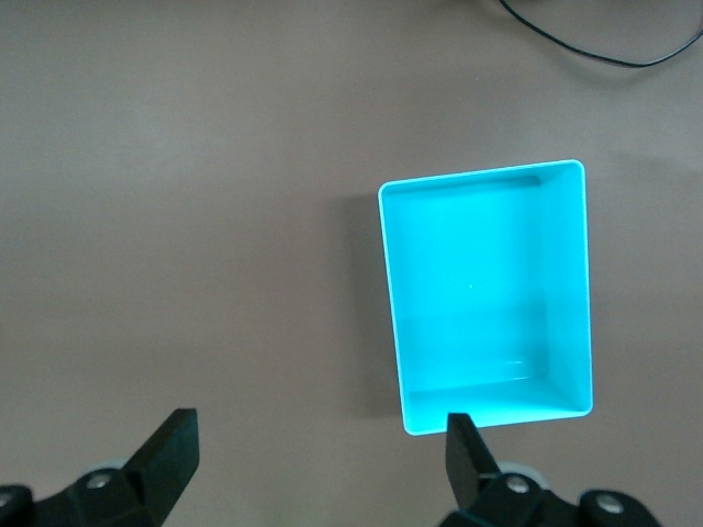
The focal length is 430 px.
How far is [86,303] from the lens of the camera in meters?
0.620

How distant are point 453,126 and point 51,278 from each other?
2.018 ft

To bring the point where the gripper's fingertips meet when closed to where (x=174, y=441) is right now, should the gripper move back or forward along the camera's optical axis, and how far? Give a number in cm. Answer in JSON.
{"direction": "back", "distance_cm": 3.4}

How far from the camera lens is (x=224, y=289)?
2.020ft

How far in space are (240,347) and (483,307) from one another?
1.190 ft

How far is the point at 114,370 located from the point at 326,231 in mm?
385

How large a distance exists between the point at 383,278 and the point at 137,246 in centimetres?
35.6

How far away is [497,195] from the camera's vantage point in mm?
593

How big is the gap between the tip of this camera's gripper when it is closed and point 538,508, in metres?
0.086

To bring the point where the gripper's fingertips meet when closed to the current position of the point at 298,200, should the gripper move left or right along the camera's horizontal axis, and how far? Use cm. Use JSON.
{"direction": "left", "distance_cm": 6.7}

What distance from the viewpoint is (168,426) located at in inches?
5.26

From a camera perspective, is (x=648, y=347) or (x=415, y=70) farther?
(x=648, y=347)

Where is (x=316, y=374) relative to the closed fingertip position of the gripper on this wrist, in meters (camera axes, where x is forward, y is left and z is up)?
(0.471, 0.045, -0.104)

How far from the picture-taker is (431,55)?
22.28 inches

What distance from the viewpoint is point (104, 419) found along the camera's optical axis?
2.127 ft

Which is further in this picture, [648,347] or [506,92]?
[648,347]

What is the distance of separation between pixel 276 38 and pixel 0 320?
1.878ft

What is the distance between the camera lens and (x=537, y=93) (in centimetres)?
57.3

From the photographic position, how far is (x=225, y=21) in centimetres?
56.0

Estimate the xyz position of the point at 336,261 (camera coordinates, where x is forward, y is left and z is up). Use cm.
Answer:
(60.9, 2.5, 0.5)

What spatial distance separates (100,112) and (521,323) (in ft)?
2.179

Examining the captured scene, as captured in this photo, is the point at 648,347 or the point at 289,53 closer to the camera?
the point at 289,53

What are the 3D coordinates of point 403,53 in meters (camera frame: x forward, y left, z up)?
(0.565, -0.066, 0.284)

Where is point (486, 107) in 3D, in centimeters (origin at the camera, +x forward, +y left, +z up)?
(57.6, -17.9, 21.5)

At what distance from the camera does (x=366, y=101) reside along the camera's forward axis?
0.575 m
